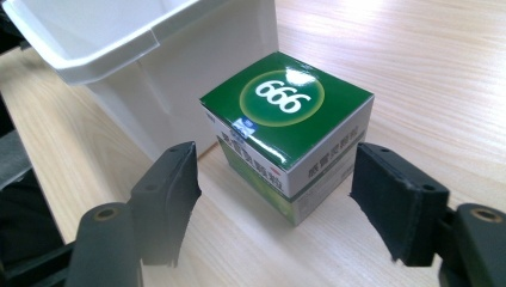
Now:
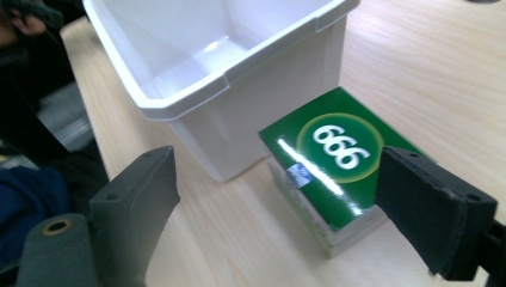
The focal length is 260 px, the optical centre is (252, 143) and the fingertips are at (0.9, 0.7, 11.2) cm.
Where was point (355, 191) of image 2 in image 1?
[301, 131]
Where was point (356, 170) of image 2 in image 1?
[299, 112]
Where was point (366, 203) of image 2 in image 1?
[315, 139]
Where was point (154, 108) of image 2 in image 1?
[73, 66]
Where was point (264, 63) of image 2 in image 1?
[194, 23]
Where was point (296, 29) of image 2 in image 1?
out of view
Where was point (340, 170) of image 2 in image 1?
[285, 115]
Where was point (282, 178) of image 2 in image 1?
[230, 144]
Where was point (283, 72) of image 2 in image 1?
[218, 38]
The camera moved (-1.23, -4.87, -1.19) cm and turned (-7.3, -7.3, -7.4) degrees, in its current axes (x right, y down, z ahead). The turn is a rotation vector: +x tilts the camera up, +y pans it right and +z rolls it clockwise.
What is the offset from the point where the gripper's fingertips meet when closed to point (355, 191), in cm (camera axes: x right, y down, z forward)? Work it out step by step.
In image 1: (301, 131)
Lens distortion: small
With the camera's turn undone = (301, 131) rotated by (7.3, 7.3, 7.4) degrees = (341, 105)
Disparity in y = 105 - 191 = -86 px
Pixels from centre = 105 - 143 = -38 px
Depth = (focal length · move down - pixels from centre · move ahead) / disparity = (260 · (-4.87) - (-38) · (-1.19)) / (-86) = (-1266.2 - 45.22) / (-86) = -1311.42 / (-86) = 15.2 cm
Right of the camera = (x - centre x) · depth / focal length = (355 - 252) · 15.2 / 260 = 6.0 cm
Down from the camera = (y - centre y) · depth / focal length = (191 - 143) · 15.2 / 260 = 2.8 cm
Offset = (right, down, depth) - fingertips = (6.0, 2.8, 15.2) - (0.9, 0.7, 11.2) = (5.1, 2.1, 4.0) cm
If I closed now, would that point be between the fingertips? no
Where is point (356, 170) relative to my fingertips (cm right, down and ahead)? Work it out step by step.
In image 1: (299, 112)
Lens distortion: small
With the camera's turn undone = (299, 112) rotated by (7.3, 7.3, 7.4) degrees = (342, 85)
Disparity in y = 85 - 170 = -85 px
Pixels from centre = 85 - 143 = -58 px
Depth = (focal length · move down - pixels from centre · move ahead) / disparity = (260 · (-4.87) - (-58) · (-1.19)) / (-85) = (-1266.2 - 69.02) / (-85) = -1335.22 / (-85) = 15.7 cm
Right of the camera = (x - centre x) · depth / focal length = (356 - 252) · 15.7 / 260 = 6.3 cm
Down from the camera = (y - centre y) · depth / focal length = (170 - 143) · 15.7 / 260 = 1.6 cm
Offset = (right, down, depth) - fingertips = (6.3, 1.6, 15.7) - (0.9, 0.7, 11.2) = (5.4, 0.9, 4.5) cm
If I closed now, would that point be between the fingertips? no
